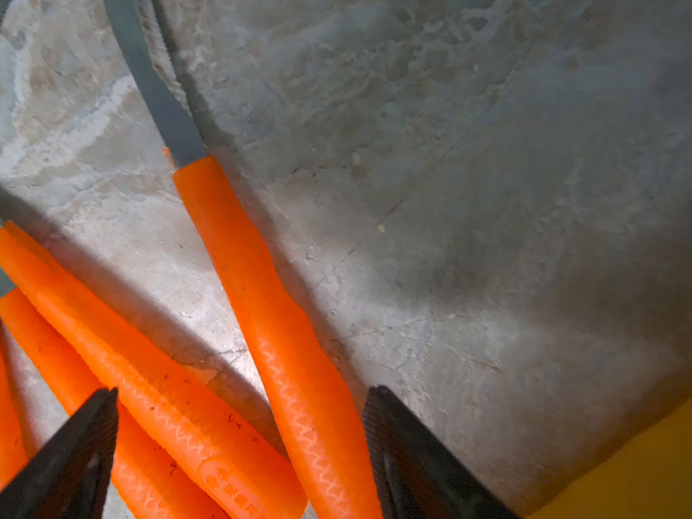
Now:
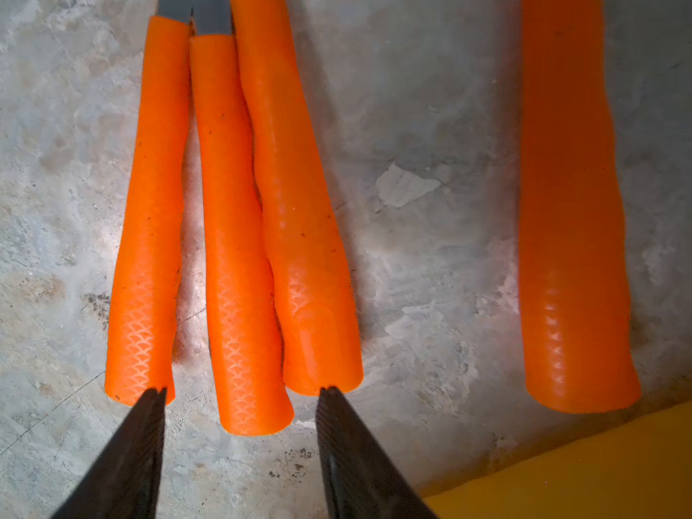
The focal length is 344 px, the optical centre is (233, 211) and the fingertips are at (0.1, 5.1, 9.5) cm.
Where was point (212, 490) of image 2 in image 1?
out of view
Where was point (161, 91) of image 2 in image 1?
out of view
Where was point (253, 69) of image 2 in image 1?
[46, 306]
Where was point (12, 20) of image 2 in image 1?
out of view
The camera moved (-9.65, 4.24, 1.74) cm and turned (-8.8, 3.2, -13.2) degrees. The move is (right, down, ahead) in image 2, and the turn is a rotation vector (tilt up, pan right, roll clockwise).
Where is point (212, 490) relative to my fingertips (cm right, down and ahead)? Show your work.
Same point in image 1: out of view, so can't triangulate
Depth ~ 18.8 cm
Right of the camera ~ -1.2 cm
Down from the camera ~ 14.3 cm
Offset = (right, down, depth) - fingertips = (-1.2, 14.3, 18.8) - (0.1, 5.1, 9.5) = (-1.3, 9.2, 9.3) cm
Between the fingers? no
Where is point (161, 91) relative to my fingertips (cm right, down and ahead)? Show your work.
Same point in image 1: out of view, so can't triangulate
Depth ~ 11.8 cm
Right of the camera ~ -2.5 cm
Down from the camera ~ -3.8 cm
Offset = (right, down, depth) - fingertips = (-2.5, -3.8, 11.8) - (0.1, 5.1, 9.5) = (-2.6, -8.9, 2.3) cm
Between the fingers? no
